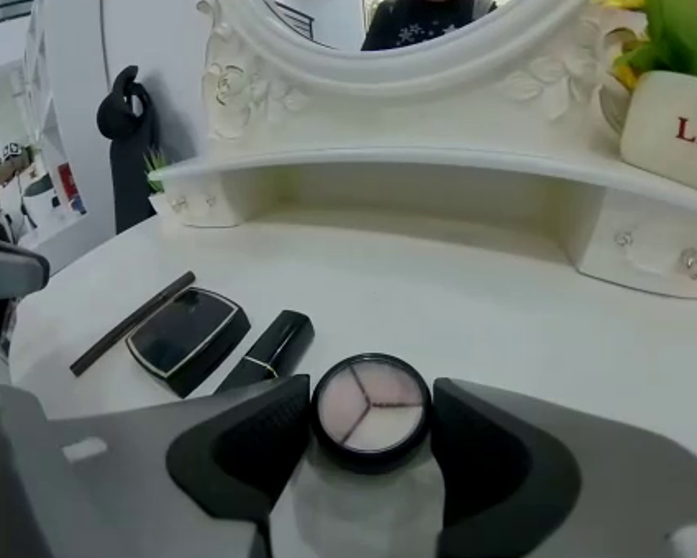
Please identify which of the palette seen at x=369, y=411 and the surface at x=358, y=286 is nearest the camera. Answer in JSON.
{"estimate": "palette seen at x=369, y=411"}
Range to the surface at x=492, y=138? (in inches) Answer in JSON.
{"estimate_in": 8.3}
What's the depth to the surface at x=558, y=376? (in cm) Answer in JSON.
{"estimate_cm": 10.0}
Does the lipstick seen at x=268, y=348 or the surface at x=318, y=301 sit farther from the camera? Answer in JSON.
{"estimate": "surface at x=318, y=301"}
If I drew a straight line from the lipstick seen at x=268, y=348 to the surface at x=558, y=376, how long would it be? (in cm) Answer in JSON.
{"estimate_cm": 15.1}
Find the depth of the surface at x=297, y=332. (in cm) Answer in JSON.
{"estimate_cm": 13.0}
